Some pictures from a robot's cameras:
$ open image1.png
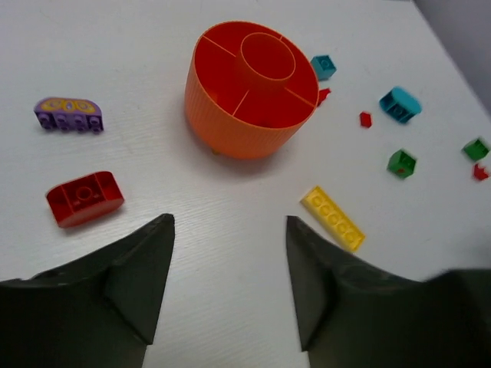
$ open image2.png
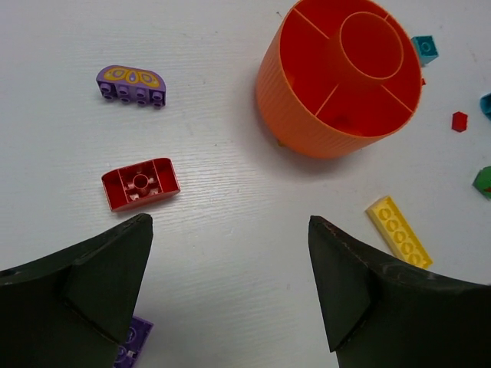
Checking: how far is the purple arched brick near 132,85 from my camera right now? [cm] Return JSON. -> {"value_cm": 28.1}
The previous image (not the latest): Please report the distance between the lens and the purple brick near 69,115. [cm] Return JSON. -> {"value_cm": 31.3}
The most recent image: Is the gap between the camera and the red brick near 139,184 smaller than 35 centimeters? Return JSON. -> {"value": true}
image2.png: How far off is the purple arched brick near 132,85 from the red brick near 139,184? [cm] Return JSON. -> {"value_cm": 9.6}
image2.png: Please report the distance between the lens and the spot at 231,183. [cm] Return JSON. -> {"value_cm": 32.2}
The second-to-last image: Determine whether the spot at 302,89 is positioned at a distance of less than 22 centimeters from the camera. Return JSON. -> {"value": false}
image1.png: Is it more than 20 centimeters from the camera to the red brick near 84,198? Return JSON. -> {"value": true}
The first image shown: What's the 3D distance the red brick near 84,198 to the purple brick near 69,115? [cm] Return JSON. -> {"value_cm": 9.8}
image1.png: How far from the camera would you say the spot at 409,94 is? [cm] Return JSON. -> {"value_cm": 51.5}
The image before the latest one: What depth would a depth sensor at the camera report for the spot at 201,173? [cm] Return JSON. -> {"value_cm": 37.0}
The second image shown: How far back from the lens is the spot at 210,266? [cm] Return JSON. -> {"value_cm": 30.1}
